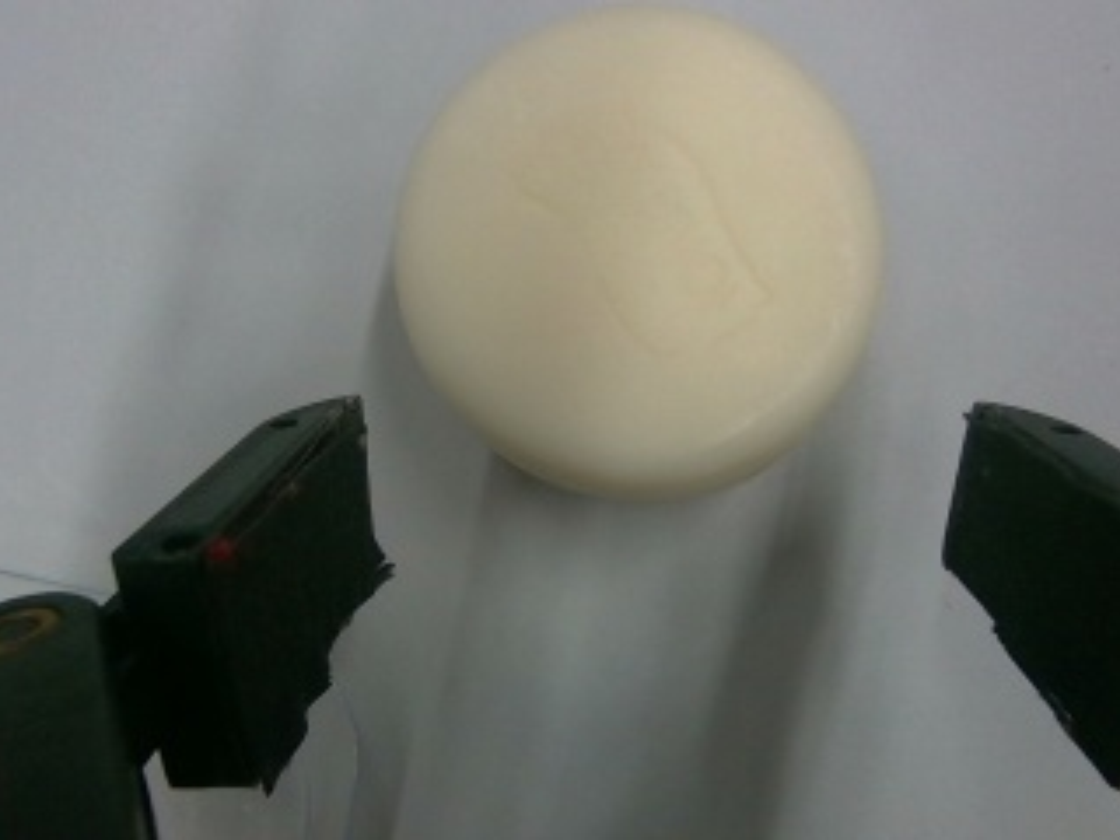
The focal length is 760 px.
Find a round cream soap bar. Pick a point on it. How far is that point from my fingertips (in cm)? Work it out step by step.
Where the fingertips would meet: pixel (656, 470), depth ≈ 11.4 cm
Round cream soap bar: pixel (638, 246), depth ≈ 9.5 cm
Forward = object depth − fingertip depth = 9.5 − 11.4 = -1.9 cm
Right of the fingertips ≈ -0.4 cm
Down from the fingertips ≈ -2.9 cm
Distance = √(forward² + right² + down²) = √((-1.9)² + (-0.4)² + (-2.9)²) = 3.5 cm
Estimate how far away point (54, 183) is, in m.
0.14
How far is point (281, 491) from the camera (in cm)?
7.4
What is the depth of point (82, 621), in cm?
6.4
